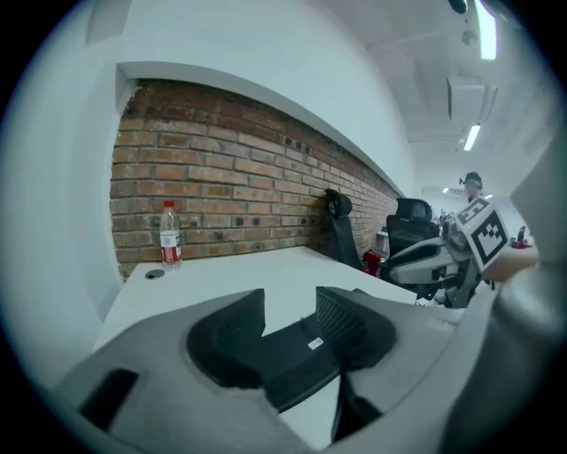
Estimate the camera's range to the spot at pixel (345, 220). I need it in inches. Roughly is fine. Depth: 33 inches.
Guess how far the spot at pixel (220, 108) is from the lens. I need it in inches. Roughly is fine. About 16 inches.
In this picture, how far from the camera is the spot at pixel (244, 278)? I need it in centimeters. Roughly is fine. It's roughly 40 centimeters from the lens.
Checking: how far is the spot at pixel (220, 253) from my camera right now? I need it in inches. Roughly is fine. The camera is 21 inches from the spot at pixel (220, 253).
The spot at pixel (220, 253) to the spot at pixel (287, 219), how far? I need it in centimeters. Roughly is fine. About 36 centimeters apart.
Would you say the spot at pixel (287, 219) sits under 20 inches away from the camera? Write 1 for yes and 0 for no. 0
